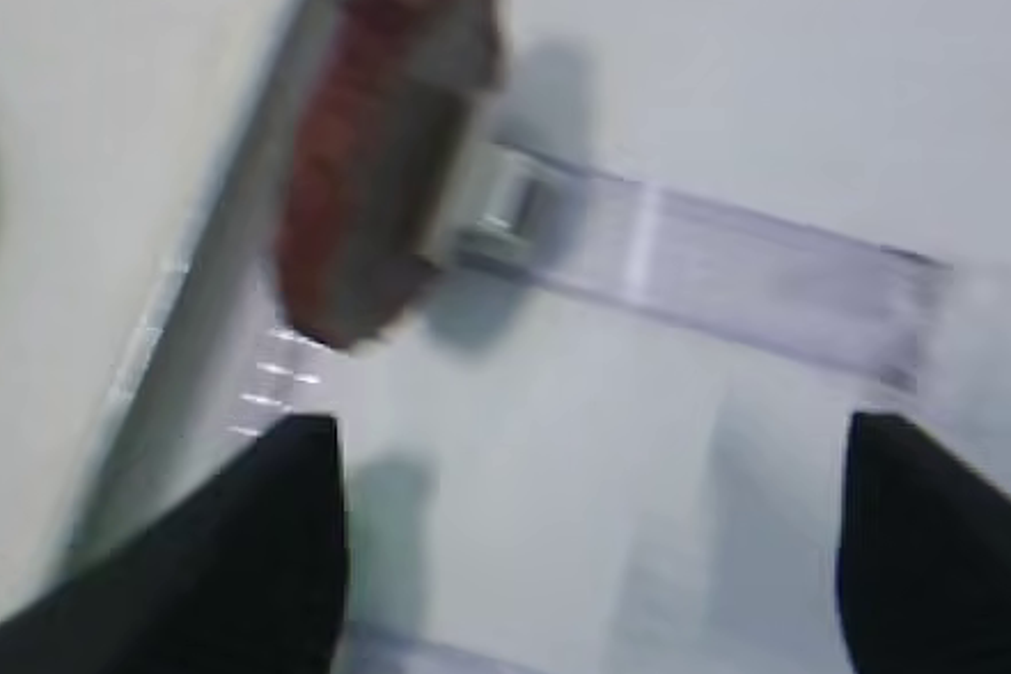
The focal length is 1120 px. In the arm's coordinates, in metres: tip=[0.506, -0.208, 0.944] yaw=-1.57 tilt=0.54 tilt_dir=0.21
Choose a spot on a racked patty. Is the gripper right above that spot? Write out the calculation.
Racked patty: at (386, 143)
Spot straight below the gripper: (667, 452)
Gap right in the image ≈ -0.047 m
Gap up in the image ≈ 0.059 m
Image right, in the arm's axes = (cos(yaw), sin(yaw)) = (cos(-1.57), sin(-1.57)) = (0.001, -1.000)
Image up, in the arm's axes = (-sin(yaw), cos(yaw)) = (1.000, 0.001)
Move = gap right · image right + gap up · image up = -0.047 · (0.001, -1.000) + 0.059 · (1.000, 0.001) = (0.059, 0.047) m
Goal = tip + move = (0.506, -0.208) + (0.059, 0.047) = (0.565, -0.161) m
Length of the move = √(0.059² + 0.047²) = 0.075 m
Lined up (within 0.02 m)? 0.075 ≥ 0.02, so no
